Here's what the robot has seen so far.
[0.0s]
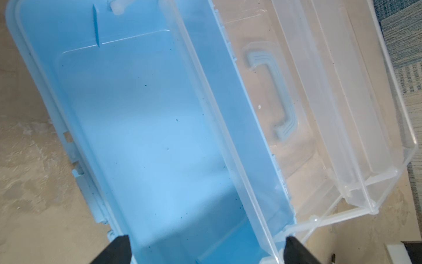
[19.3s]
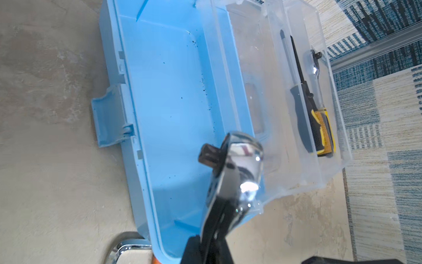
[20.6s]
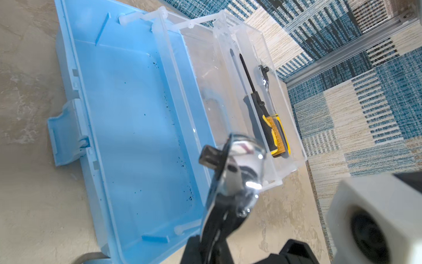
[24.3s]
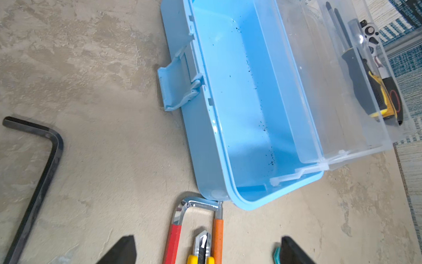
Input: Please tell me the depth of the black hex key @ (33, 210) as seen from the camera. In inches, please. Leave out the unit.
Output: 5.8
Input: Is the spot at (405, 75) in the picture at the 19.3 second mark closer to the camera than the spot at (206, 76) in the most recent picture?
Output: No
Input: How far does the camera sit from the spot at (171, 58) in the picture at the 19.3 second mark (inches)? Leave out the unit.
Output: 11.1
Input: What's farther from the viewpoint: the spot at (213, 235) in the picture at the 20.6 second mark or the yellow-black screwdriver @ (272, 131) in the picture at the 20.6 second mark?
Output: yellow-black screwdriver @ (272, 131) in the picture at the 20.6 second mark
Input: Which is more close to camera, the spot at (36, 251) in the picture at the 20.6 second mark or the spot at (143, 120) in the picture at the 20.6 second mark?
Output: spot at (36, 251) in the picture at the 20.6 second mark
